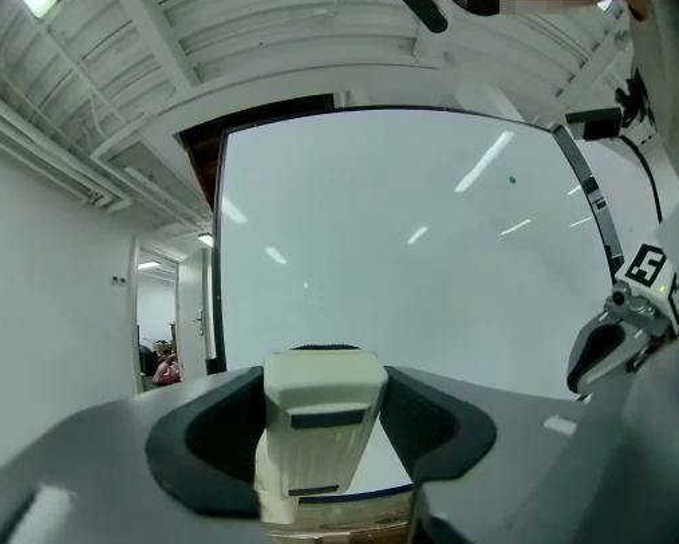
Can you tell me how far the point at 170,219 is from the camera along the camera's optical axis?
6.989 feet

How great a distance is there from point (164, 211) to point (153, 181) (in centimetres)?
57.0

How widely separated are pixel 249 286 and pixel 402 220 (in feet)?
1.05

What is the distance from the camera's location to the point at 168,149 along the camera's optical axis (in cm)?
117.0

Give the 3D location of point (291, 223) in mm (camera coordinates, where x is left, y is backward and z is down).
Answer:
(93, -380, -96)

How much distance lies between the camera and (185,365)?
2275mm

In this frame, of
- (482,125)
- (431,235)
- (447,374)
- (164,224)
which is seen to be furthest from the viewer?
(164,224)

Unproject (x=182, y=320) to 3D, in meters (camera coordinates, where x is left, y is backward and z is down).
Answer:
(2.268, -2.406, 0.719)

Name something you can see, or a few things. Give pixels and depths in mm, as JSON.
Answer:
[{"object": "whiteboard", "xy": [431, 255], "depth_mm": 374}, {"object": "eraser", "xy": [320, 432], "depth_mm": 75}]

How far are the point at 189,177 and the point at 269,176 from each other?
6.110 ft

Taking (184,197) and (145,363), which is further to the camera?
(145,363)

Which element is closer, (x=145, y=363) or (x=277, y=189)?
(x=277, y=189)

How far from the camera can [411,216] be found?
390mm

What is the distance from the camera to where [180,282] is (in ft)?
8.51

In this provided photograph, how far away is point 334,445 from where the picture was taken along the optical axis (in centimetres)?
7.9

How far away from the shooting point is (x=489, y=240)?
0.39m

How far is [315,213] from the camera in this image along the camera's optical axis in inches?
15.19

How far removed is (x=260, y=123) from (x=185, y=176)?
1.74 metres
